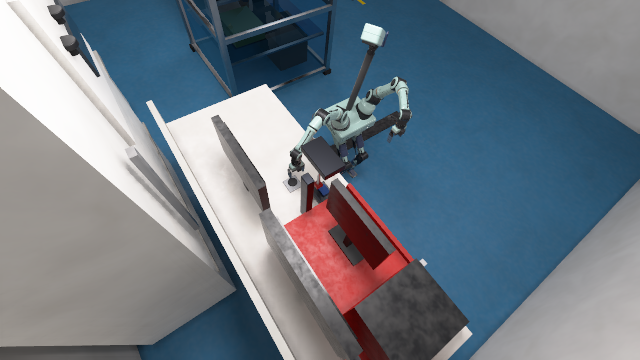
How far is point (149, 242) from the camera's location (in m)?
1.112

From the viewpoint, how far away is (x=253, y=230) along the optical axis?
187.4cm

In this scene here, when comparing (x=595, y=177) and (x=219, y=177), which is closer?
(x=219, y=177)

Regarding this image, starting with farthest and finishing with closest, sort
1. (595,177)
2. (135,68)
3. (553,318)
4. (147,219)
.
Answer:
(135,68) > (595,177) > (553,318) > (147,219)

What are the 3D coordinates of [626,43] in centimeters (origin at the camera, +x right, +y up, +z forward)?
(366.1, 163.1, 336.3)

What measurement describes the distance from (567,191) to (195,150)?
12.602 ft

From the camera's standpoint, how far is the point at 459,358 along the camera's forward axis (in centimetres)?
224.6

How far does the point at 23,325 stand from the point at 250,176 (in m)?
1.038

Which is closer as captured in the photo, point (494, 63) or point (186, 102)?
point (186, 102)

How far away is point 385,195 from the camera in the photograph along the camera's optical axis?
9.653 feet

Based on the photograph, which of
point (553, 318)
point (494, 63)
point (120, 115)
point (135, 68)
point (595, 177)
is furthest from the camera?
point (494, 63)

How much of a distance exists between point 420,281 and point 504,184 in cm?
248.3

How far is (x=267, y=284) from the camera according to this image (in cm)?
171.1

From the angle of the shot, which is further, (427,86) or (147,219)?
(427,86)

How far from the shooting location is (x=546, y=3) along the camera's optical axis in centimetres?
379.8

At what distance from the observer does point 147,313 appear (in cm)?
163.9

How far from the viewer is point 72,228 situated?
828mm

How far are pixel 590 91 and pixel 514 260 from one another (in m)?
2.948

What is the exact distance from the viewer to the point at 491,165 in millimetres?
3233

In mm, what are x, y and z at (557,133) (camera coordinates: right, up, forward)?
(3001, 587, 3556)

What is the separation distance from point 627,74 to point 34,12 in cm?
541.4

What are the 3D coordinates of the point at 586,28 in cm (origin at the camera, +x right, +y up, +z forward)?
(339.8, 193.2, 358.9)

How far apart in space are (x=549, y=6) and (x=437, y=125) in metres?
2.347
